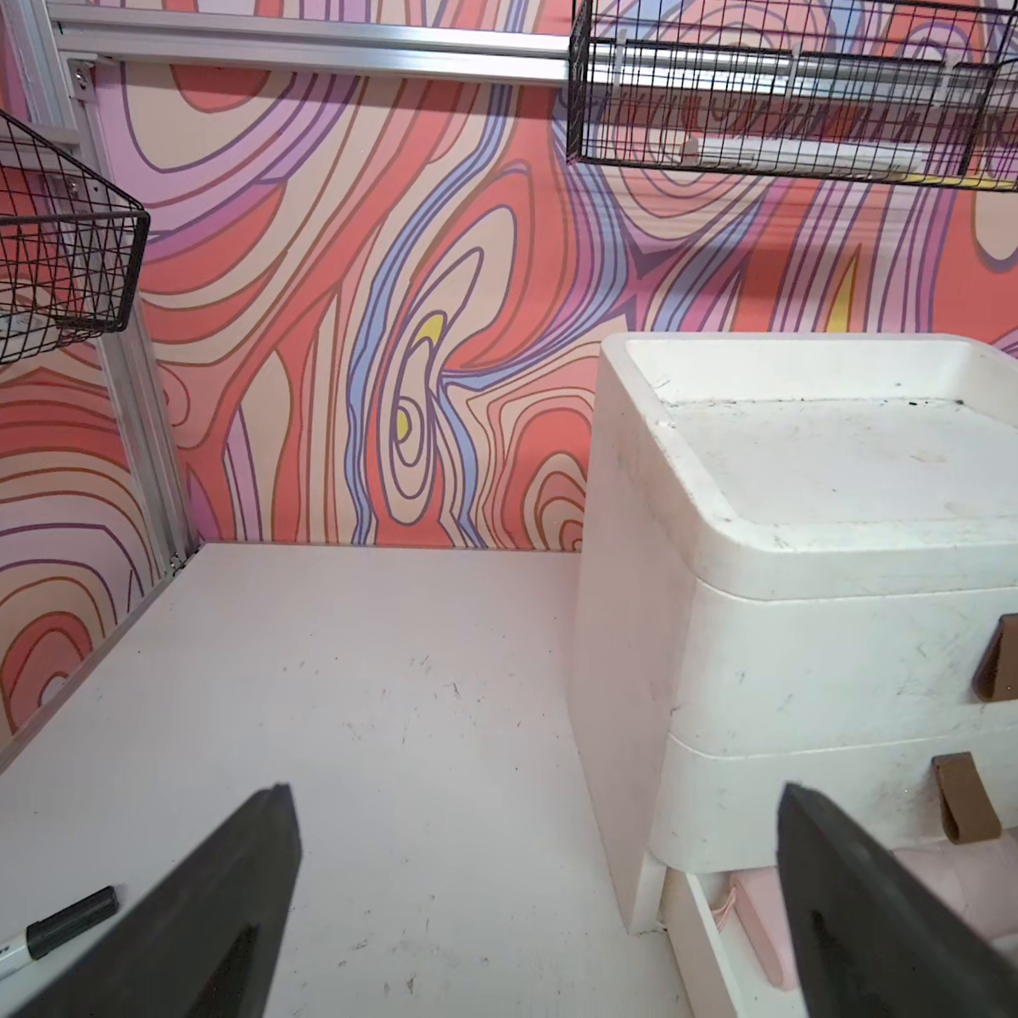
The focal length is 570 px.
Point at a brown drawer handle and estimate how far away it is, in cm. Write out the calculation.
Position in the image: (1013, 662)
Opposite edges: (1004, 700), (1016, 613)
Size in the image = √((1016 − 1004)² + (700 − 613)²) = 88 px
True size ≈ 3.5 cm
Depth = focal length × true size / size in the image = 570 × 3.5 / 88 = 22.7 cm
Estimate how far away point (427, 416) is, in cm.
63.7
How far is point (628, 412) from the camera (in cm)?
28.9
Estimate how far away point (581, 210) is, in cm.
56.7
